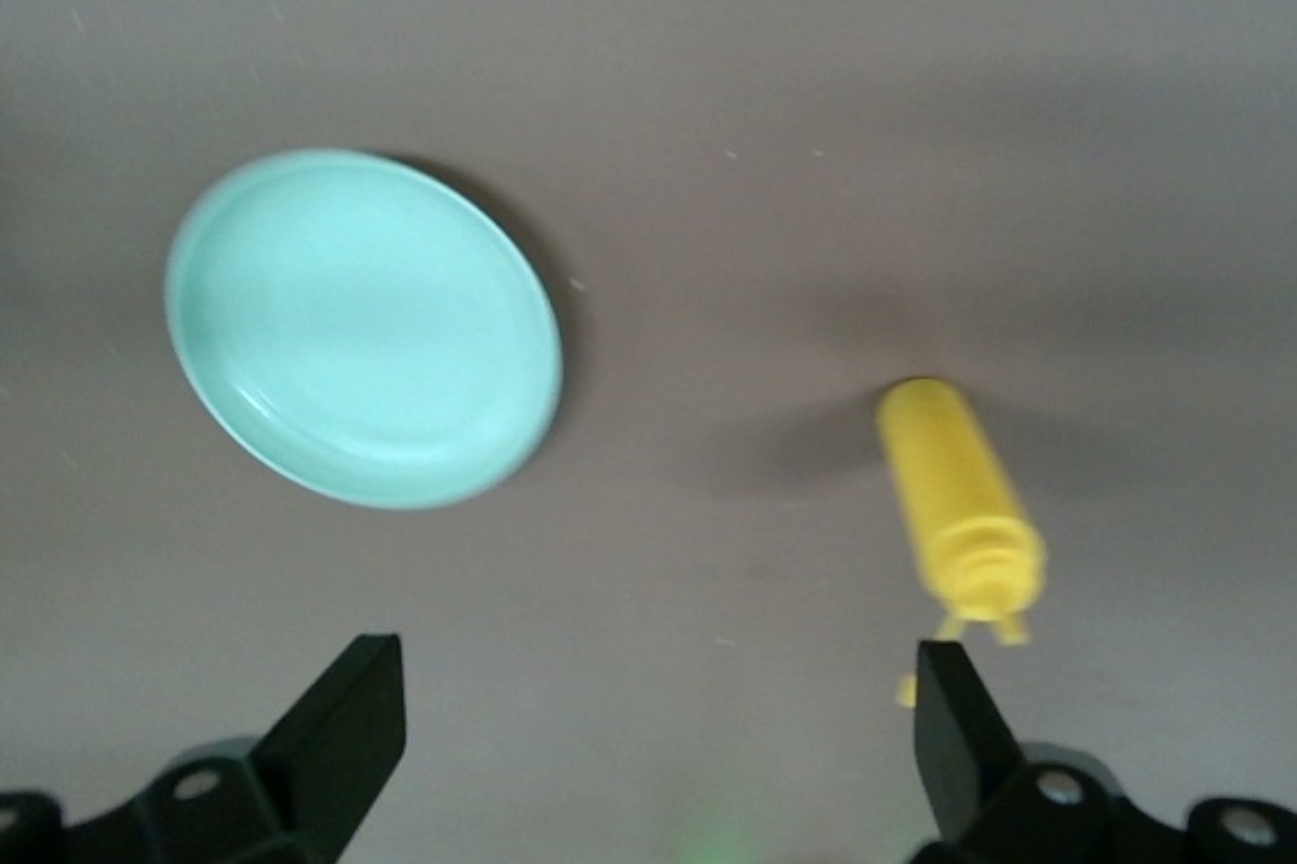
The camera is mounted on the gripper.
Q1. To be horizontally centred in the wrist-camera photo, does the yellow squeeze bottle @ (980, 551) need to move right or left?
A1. Left.

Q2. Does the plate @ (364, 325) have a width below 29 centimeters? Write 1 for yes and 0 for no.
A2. 1

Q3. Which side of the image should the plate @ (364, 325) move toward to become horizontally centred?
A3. Right.

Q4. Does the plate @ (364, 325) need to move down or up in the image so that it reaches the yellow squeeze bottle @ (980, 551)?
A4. Down.

